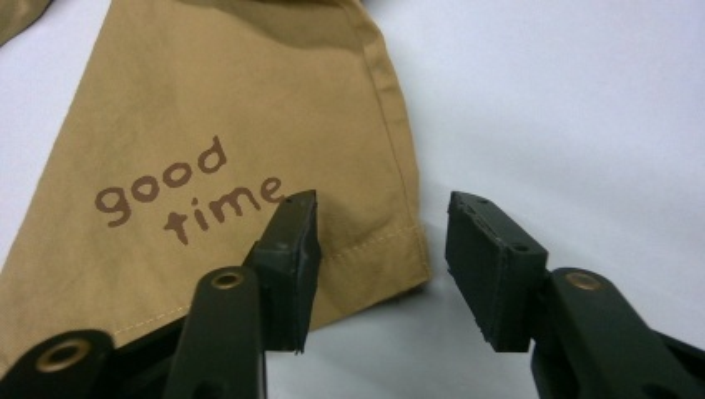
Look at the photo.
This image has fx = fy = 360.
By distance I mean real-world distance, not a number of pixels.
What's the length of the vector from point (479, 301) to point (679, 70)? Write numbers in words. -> five inches
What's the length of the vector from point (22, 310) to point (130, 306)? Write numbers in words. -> one inch
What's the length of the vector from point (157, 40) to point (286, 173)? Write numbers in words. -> three inches
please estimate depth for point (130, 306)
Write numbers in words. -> four inches
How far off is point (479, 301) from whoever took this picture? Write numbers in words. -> three inches
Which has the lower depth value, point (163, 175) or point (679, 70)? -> point (163, 175)
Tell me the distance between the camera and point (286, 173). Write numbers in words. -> four inches
